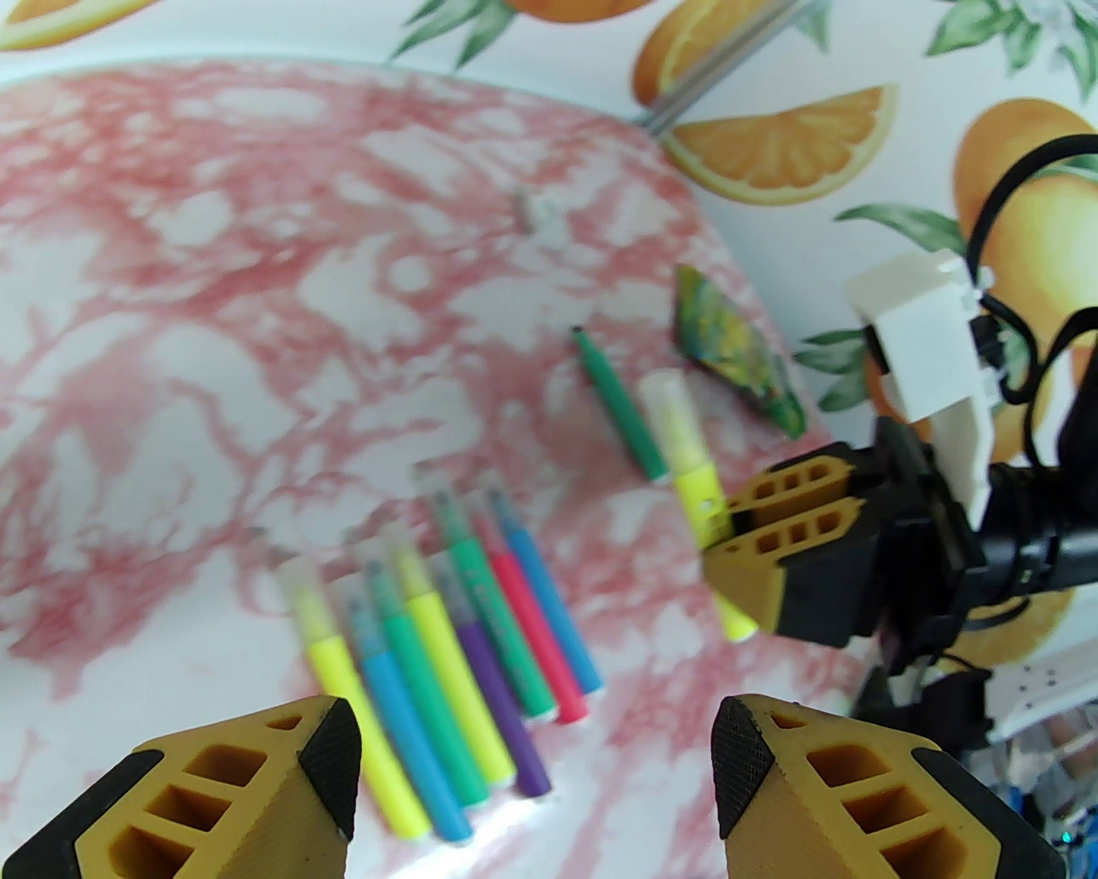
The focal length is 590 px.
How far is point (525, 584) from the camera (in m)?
0.281
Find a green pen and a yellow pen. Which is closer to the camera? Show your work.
Green pen: at (635, 434), depth ≈ 38.3 cm
Yellow pen: at (329, 654), depth ≈ 21.1 cm
Depths: 21.1 < 38.3
Closer: yellow pen
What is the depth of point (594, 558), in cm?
33.1
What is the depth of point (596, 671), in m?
0.284
